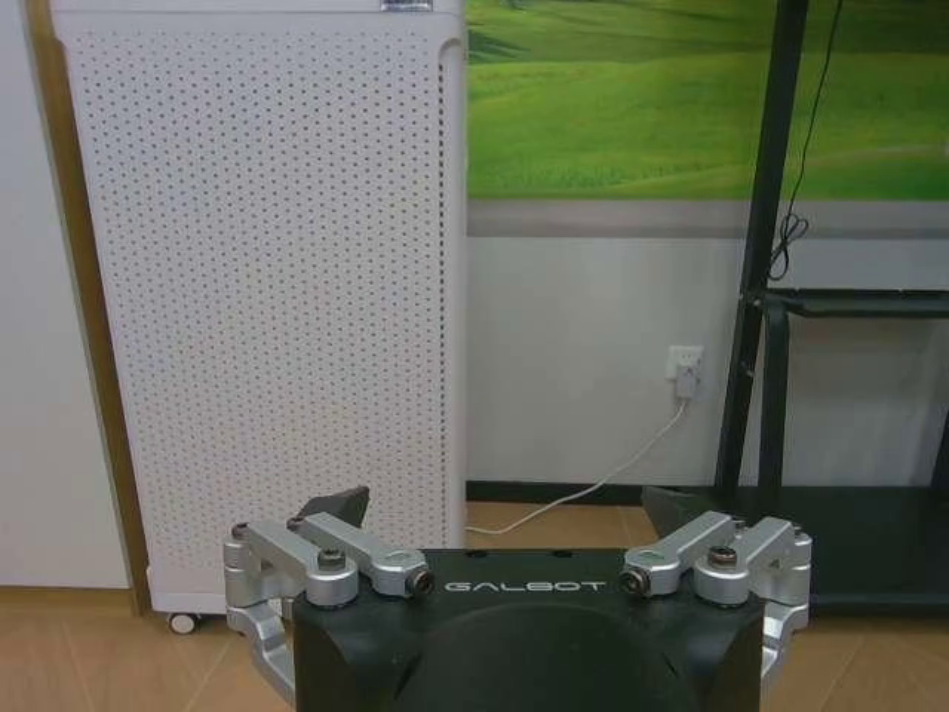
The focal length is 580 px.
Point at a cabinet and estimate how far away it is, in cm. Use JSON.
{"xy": [269, 284], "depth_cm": 88.1}
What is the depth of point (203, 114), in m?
0.818
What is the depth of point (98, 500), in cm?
103.1
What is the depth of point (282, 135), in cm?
82.2
